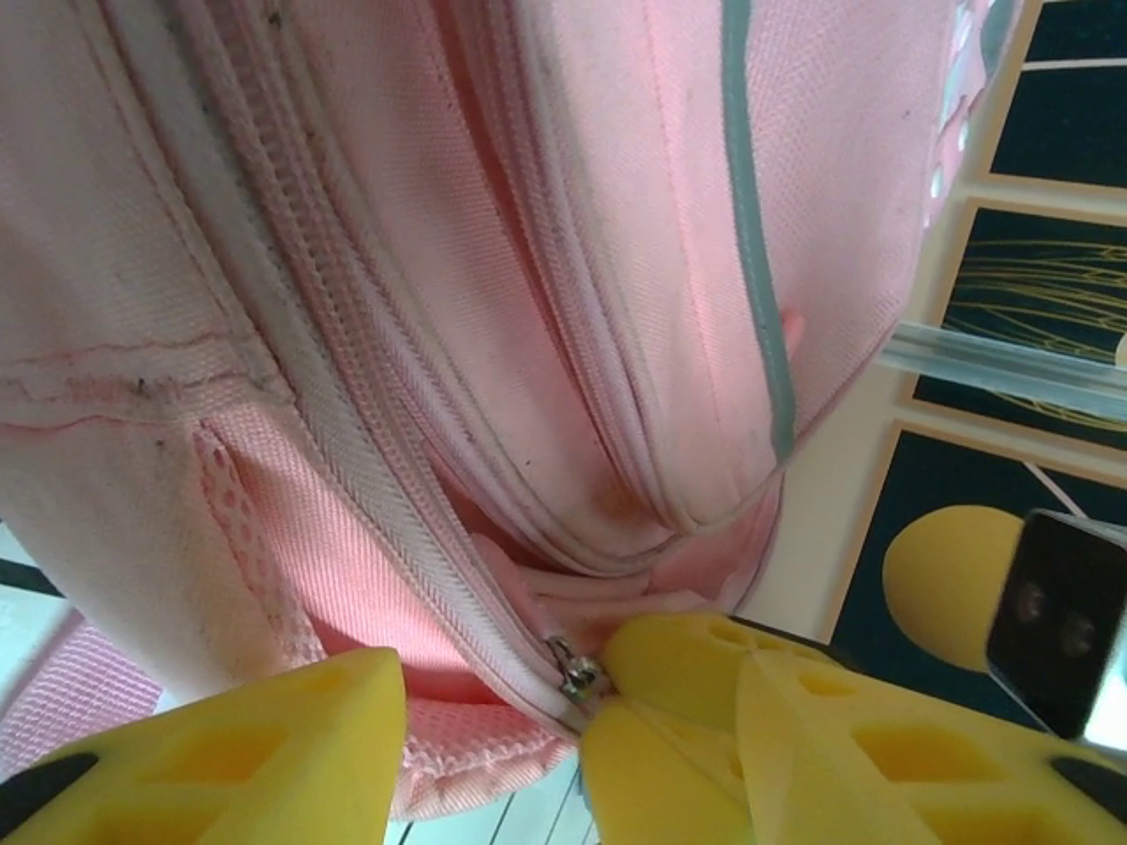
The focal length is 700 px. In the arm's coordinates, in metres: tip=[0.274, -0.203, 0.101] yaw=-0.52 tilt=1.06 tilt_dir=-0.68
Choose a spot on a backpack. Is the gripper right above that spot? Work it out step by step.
Backpack: at (432, 326)
Spot straight below the gripper: (385, 590)
Gap right in the image: about 0.031 m
Gap up in the image: about 0.029 m
Image right, in the arm's axes = (cos(yaw), sin(yaw)) = (cos(-0.52), sin(-0.52)) = (0.868, -0.497)
Image up, in the arm's axes = (-sin(yaw), cos(yaw)) = (0.497, 0.868)
Move = gap right * image right + gap up * image up = 0.031 * (0.868, -0.497) + 0.029 * (0.497, 0.868) = (0.041, 0.010) m
New position = tip + move = (0.274, -0.203) + (0.041, 0.010) = (0.315, -0.193) m
Length of the move = sqrt(0.041^2 + 0.010^2) = 0.042 m
Lined up (within 0.02 m)? 0.042 >= 0.02, so no
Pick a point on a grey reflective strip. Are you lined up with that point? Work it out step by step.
Grey reflective strip: at (733, 88)
Spot straight below the gripper: (385, 590)
Gap right in the image: about 0.099 m
Gap up in the image: about 0.059 m
Image right, in the arm's axes = (cos(yaw), sin(yaw)) = (cos(-0.52), sin(-0.52)) = (0.868, -0.497)
Image up, in the arm's axes = (-sin(yaw), cos(yaw)) = (0.497, 0.868)
Move = gap right * image right + gap up * image up = 0.099 * (0.868, -0.497) + 0.059 * (0.497, 0.868) = (0.115, 0.002) m
New position = tip + move = (0.274, -0.203) + (0.115, 0.002) = (0.389, -0.201) m
Length of the move = sqrt(0.115^2 + 0.002^2) = 0.115 m
Lined up (within 0.02 m)? 0.115 >= 0.02, so no
